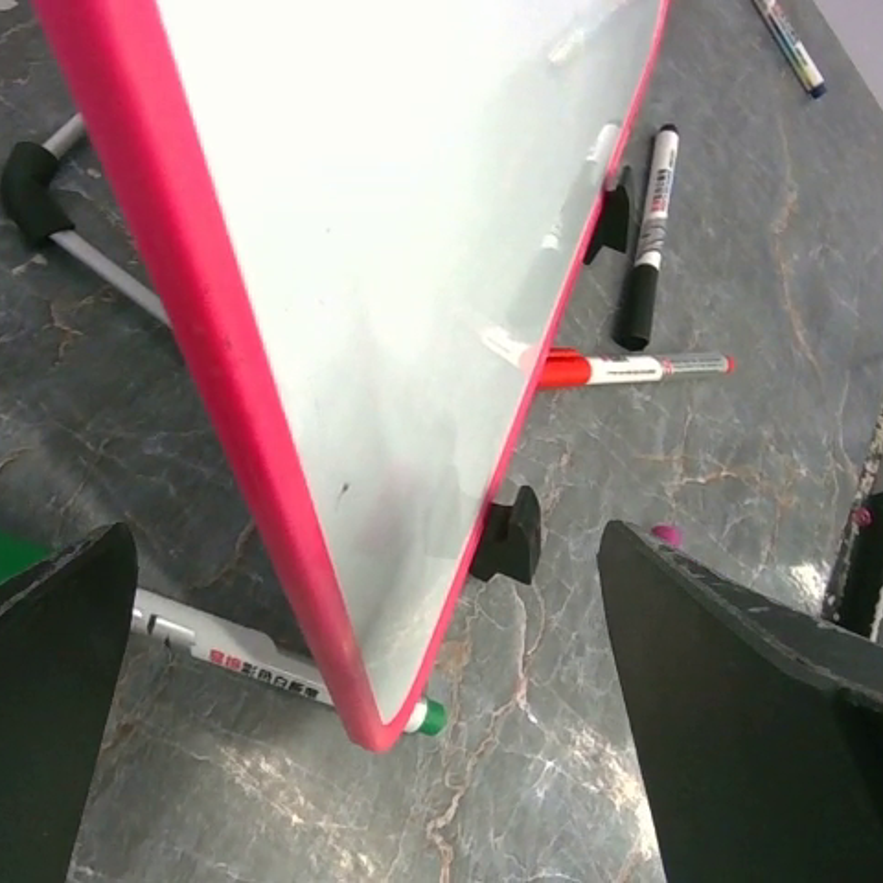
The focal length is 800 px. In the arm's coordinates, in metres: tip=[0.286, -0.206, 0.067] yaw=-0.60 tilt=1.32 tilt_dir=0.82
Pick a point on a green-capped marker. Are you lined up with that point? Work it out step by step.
Green-capped marker: at (230, 648)
Going straight down, the gripper lands at: (368, 542)
Offset right in the picture ~ -0.007 m
Offset up in the picture ~ -0.013 m
Picture right, in the arm's axes = (cos(yaw), sin(yaw)) = (cos(-0.60), sin(-0.60)) = (0.825, -0.565)
Picture up, in the arm's axes = (-sin(yaw), cos(yaw)) = (0.565, 0.825)
Move = offset right * picture right + offset up * picture up = -0.007 * (0.825, -0.565) + (-0.013) * (0.565, 0.825) = (-0.013, -0.007) m
New position = tip + move = (0.286, -0.206) + (-0.013, -0.007) = (0.273, -0.213) m
Length of the move = sqrt((-0.013)**2 + (-0.007)**2) = 0.015 m
Lined up (within 0.02 m)? 0.015 < 0.02, so yes
